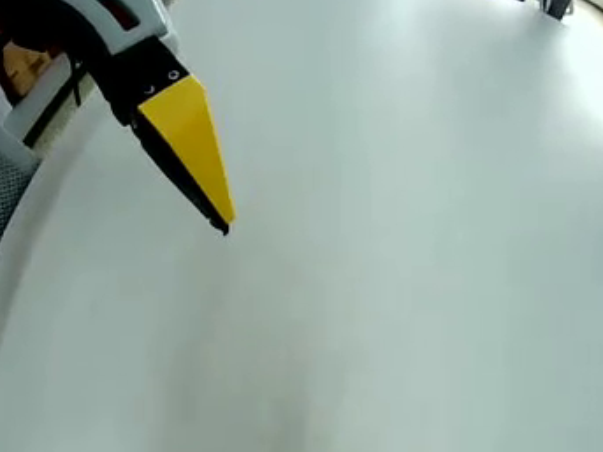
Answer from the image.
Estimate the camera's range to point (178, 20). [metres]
approx. 0.333 metres
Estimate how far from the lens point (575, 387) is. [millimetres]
approx. 166 millimetres
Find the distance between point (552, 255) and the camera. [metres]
approx. 0.208 metres
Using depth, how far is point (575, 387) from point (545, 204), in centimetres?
approx. 12.6 centimetres
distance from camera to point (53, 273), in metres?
approx. 0.193 metres
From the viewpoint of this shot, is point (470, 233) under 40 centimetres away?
yes
